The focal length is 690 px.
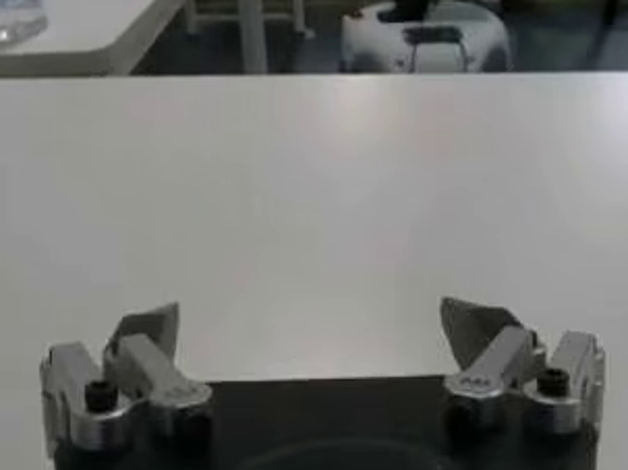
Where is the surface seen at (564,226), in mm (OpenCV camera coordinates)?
(142, -5, 386)

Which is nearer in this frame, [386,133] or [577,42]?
[386,133]

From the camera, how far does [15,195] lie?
447 mm

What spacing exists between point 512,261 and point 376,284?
2.94 inches

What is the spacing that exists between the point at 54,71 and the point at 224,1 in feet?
9.592

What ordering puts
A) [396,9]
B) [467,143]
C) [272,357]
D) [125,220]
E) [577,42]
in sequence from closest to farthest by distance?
[272,357], [125,220], [467,143], [396,9], [577,42]

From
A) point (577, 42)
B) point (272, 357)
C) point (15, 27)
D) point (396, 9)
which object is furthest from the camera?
point (577, 42)

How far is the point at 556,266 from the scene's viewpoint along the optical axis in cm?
35.7

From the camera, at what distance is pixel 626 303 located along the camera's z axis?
33.1 centimetres

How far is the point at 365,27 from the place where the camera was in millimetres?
2199

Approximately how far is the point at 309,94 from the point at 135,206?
0.190 metres

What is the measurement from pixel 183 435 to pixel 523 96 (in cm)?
44.7

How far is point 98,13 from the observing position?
0.762m

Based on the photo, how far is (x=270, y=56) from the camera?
2791mm

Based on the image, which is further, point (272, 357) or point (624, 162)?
point (624, 162)

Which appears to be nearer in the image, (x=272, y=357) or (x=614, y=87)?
(x=272, y=357)

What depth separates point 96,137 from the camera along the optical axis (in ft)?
1.667

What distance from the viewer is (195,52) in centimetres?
286.2

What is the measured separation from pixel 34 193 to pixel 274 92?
205 millimetres

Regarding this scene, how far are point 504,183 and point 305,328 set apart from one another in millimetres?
174

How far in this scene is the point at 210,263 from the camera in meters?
0.376

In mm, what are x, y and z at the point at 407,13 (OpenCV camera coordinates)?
(319, -755, 2310)

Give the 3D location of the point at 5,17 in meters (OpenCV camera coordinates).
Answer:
(-0.309, -0.218, 0.686)
